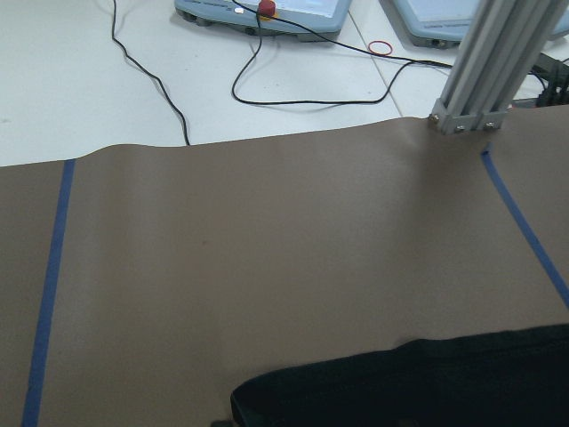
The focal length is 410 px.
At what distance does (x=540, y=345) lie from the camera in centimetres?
29.8

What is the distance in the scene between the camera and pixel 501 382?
0.282 meters

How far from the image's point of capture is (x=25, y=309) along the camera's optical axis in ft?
1.015

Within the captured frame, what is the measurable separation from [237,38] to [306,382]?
1.993ft

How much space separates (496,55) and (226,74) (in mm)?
413

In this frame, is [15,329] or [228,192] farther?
[228,192]

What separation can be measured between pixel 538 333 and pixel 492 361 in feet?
0.150

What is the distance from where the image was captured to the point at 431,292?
323 millimetres

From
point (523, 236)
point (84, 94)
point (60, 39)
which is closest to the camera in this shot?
point (523, 236)

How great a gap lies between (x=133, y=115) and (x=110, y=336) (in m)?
0.384

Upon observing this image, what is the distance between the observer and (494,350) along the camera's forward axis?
11.63 inches

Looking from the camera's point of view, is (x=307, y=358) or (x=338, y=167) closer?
(x=307, y=358)

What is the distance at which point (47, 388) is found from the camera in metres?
0.276

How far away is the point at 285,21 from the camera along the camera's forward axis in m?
0.685

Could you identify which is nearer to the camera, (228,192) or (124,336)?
(124,336)

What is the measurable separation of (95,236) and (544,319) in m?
0.363

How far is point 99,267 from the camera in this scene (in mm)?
330

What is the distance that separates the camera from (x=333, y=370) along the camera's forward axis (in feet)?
0.925

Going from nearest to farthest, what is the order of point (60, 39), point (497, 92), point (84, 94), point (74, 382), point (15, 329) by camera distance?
point (74, 382), point (15, 329), point (497, 92), point (84, 94), point (60, 39)

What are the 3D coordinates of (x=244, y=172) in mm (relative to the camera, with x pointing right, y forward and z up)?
(-39, 392, 41)

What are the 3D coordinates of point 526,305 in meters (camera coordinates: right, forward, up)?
(0.187, 0.318, -0.069)

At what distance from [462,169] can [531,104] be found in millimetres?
277

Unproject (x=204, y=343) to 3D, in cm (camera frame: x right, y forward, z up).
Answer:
(-5.8, 29.5, -9.1)
